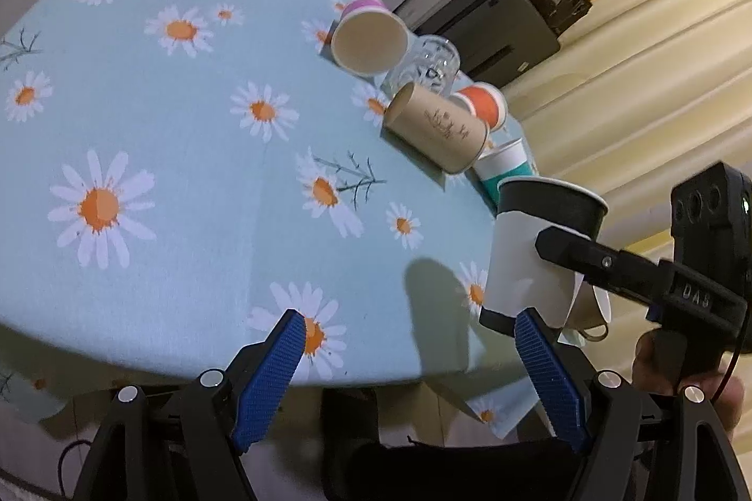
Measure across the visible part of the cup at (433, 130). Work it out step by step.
Actual size: about 5.7 cm
Opposite edges: (420, 152), (451, 102)
Size in the image = sqrt((451 - 420)^2 + (152 - 102)^2) = 59 px
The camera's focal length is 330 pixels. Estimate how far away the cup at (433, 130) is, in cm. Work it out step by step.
Depth = focal length * actual size / size in the image = 330 * 5.7 / 59 = 31.9 cm
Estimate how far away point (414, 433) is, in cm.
66.8
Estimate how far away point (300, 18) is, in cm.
27.7
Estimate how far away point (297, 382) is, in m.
0.154
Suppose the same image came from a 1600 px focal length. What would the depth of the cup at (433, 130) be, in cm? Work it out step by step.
Depth = focal length * actual size / size in the image = 1600 * 5.7 / 59 = 154.6 cm
